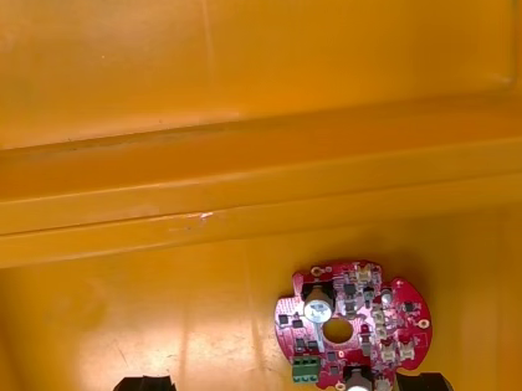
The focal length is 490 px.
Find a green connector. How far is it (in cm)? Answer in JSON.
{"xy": [301, 369], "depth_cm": 29.0}
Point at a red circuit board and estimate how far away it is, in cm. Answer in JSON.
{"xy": [385, 325], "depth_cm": 28.0}
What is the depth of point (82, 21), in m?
0.23
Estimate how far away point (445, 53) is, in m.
0.25
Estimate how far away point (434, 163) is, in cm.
19.6
